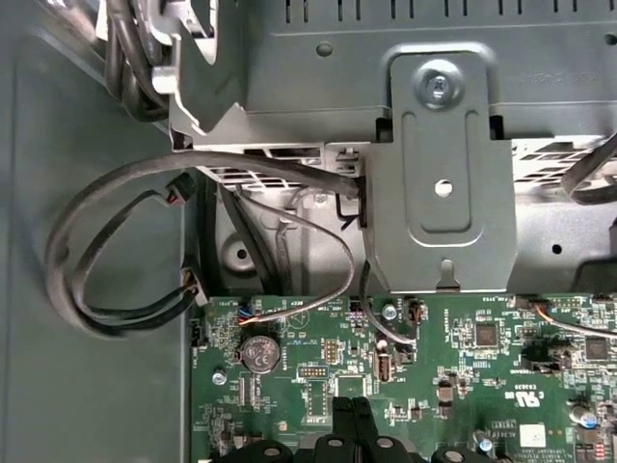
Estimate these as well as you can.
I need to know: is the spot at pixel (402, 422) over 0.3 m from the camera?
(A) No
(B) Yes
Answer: (A) No
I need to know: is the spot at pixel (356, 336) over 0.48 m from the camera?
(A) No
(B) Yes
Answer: (A) No
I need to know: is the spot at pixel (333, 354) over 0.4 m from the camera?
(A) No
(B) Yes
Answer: (A) No
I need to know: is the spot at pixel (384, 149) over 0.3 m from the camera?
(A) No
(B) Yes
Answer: (A) No
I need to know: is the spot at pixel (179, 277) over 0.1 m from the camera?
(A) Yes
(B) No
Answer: (A) Yes
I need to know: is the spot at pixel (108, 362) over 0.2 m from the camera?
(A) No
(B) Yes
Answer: (A) No
